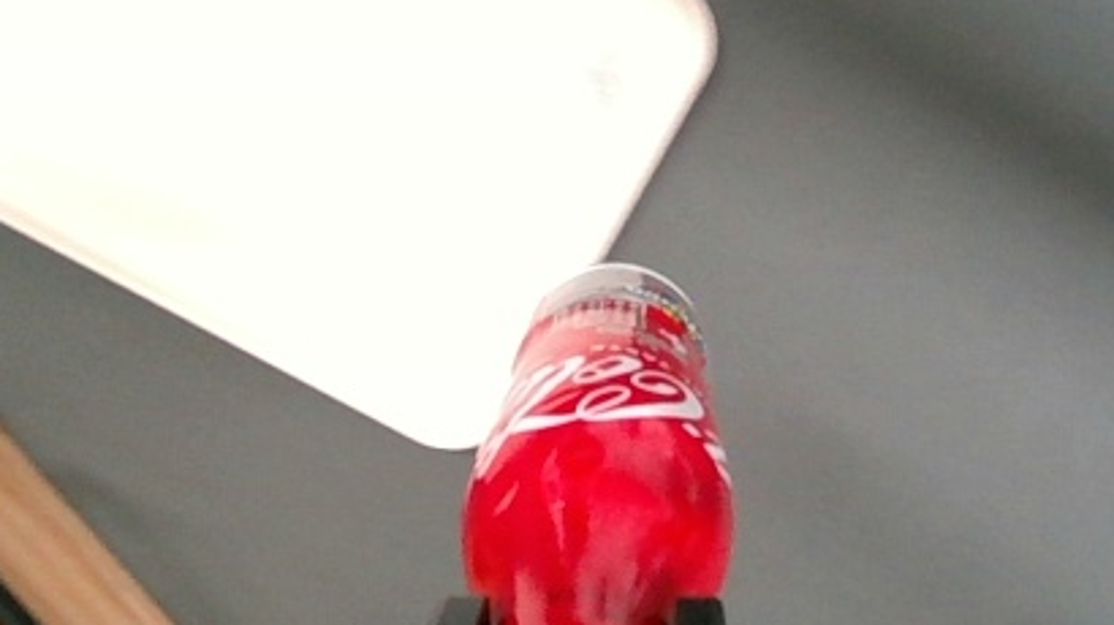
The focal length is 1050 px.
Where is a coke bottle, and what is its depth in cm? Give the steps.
Pixel: (599, 474)
Edge pixels: (482, 596), (718, 596)
Size in pixels = 718 - 482 = 236 px
Real size ≈ 3.7 cm
Depth = focal length · real size / size in pixels = 1050 · 3.7 / 236 = 16.5 cm
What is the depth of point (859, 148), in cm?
53.9
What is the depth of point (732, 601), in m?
0.578
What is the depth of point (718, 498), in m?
0.182
